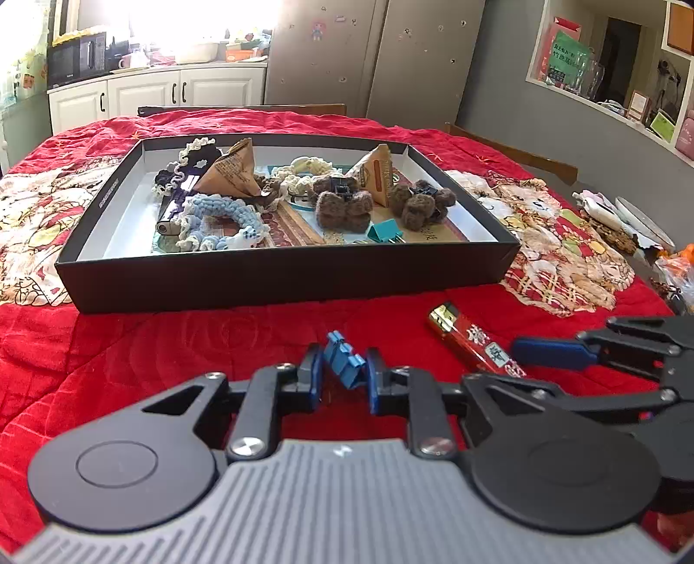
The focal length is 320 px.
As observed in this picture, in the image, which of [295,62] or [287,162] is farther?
[295,62]

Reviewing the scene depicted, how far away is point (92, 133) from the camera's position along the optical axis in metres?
0.38

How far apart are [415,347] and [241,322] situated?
0.338ft

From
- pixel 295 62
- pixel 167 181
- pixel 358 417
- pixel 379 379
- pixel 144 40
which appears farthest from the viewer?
pixel 144 40

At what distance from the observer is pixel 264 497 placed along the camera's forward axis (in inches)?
1.76

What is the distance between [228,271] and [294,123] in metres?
0.41

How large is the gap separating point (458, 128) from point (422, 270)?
0.65m

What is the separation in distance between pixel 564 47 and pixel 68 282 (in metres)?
1.47

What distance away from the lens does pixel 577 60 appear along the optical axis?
76.3cm

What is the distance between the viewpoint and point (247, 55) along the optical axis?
141.3 cm

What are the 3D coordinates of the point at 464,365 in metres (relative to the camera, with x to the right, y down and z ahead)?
(0.073, 0.054, 0.180)

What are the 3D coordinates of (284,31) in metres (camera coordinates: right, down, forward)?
(-0.237, -0.980, 1.009)

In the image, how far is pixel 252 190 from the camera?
0.771 ft

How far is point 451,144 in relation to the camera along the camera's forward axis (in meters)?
0.57

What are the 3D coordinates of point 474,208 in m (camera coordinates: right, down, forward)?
(0.121, -0.062, 0.277)

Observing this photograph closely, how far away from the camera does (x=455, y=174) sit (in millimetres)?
427

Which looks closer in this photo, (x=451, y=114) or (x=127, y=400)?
(x=127, y=400)

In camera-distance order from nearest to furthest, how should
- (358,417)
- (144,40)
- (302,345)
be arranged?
(358,417) < (302,345) < (144,40)

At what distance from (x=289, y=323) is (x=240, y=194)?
0.373 feet

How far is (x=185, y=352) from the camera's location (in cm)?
15.5

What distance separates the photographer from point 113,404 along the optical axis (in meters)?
0.12

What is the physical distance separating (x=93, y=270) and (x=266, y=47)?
181.6 cm

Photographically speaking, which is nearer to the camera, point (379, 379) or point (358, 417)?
point (379, 379)
